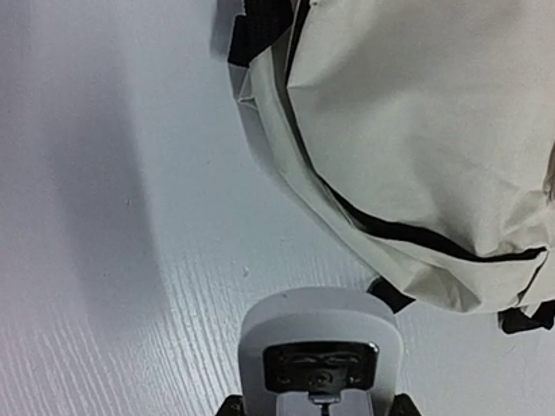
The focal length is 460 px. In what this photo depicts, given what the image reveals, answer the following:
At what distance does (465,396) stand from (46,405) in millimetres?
304

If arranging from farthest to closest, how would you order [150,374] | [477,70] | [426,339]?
[426,339], [150,374], [477,70]

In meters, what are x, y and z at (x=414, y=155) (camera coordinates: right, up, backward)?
(0.068, 0.026, -0.221)

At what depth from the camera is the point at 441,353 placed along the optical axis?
1.048 feet

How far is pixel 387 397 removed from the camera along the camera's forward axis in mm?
90

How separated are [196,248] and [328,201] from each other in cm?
7.8

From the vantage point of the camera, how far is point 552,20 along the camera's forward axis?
20.4cm

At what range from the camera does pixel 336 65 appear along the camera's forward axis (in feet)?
0.717

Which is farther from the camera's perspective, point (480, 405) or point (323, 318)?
point (480, 405)

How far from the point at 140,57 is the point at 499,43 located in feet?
0.631

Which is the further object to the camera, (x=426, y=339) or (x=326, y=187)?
(x=426, y=339)

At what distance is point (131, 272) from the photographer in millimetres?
239

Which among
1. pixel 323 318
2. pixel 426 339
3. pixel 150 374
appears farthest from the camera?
pixel 426 339

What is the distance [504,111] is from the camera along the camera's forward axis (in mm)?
209

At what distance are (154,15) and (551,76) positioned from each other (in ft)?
0.735

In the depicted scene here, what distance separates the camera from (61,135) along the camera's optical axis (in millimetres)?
224

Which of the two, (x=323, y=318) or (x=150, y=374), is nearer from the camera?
(x=323, y=318)

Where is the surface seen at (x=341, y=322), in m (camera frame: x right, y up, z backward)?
(0.012, -0.021, -0.083)

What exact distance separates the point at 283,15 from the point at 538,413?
42.4 centimetres

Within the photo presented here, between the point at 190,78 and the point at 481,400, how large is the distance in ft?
1.099

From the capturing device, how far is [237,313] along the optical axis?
0.857ft

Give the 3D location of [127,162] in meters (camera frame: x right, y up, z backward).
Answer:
(-0.081, 0.024, -0.238)

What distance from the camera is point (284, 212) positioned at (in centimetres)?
27.1
